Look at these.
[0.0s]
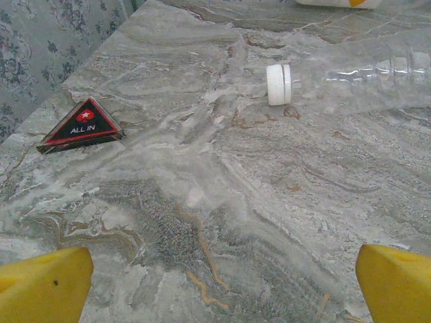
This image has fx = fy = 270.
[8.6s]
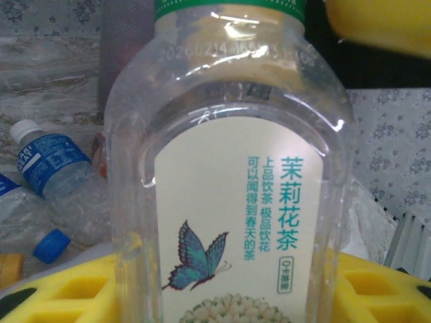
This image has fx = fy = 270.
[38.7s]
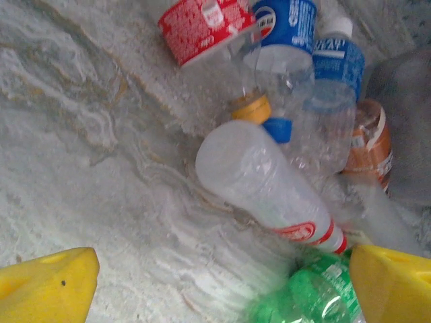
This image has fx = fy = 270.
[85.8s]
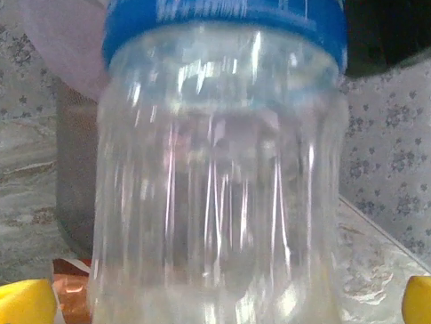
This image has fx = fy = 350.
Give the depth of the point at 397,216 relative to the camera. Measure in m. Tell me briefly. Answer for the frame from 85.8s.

About 0.679 m from the camera.

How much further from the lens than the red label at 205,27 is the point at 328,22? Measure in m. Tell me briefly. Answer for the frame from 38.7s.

That's about 0.115 m.

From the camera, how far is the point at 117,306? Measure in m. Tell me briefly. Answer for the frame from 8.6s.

About 0.064 m.

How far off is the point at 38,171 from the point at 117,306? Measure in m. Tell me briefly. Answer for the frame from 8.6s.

Approximately 0.263 m.

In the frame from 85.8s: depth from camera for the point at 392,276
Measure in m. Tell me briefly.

That's 0.534 m.

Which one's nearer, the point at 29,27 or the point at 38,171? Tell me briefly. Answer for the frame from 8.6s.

The point at 38,171, it seems.

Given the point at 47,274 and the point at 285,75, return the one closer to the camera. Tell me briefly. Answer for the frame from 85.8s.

the point at 285,75

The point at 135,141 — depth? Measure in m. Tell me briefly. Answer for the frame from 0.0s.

0.213 m, roughly.

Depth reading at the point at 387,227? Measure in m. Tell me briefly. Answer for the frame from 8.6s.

I'd say 0.580 m.

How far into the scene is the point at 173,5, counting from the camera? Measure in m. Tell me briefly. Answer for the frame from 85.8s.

About 0.071 m.

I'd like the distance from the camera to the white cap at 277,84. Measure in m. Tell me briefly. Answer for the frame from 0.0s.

Roughly 0.204 m.

